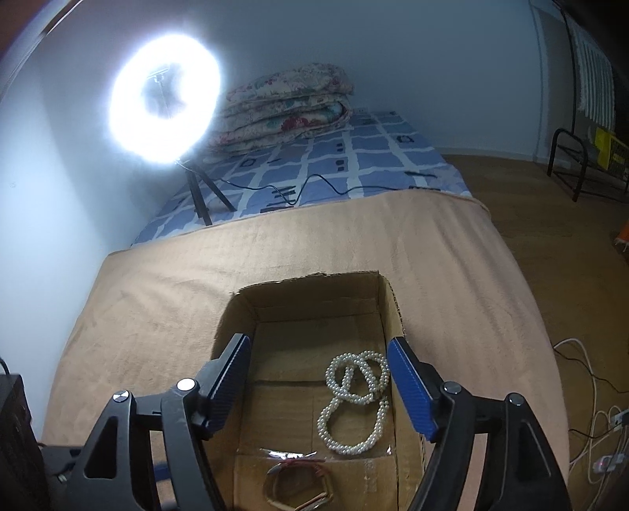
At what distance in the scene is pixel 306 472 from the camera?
0.535ft

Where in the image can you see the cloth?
(275,252)

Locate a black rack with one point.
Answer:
(570, 169)

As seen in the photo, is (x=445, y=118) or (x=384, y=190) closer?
(x=384, y=190)

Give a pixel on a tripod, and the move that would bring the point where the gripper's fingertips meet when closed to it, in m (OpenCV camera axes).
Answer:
(165,98), offset (-0.318, -0.408, 0.210)

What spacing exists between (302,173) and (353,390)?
0.592 m

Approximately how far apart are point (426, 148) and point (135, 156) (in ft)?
3.349

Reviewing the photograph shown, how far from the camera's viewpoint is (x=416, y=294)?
28.4 cm

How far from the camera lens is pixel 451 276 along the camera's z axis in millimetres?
287

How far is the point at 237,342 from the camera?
0.342 feet

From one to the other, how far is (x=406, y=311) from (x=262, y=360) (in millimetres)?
178

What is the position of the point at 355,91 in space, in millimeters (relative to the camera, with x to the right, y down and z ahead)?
(229, -1028, 1075)

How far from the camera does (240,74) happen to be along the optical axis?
36.09 inches

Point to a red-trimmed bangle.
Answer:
(299,486)

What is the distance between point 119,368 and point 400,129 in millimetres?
1144

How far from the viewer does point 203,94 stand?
1.130ft

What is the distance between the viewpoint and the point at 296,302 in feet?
0.906

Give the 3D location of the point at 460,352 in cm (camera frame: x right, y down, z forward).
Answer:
(15.7, 8.4, 21.9)

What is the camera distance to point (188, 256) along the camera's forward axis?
1.490 ft

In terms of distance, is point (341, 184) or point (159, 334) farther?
point (341, 184)

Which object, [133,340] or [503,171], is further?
[503,171]
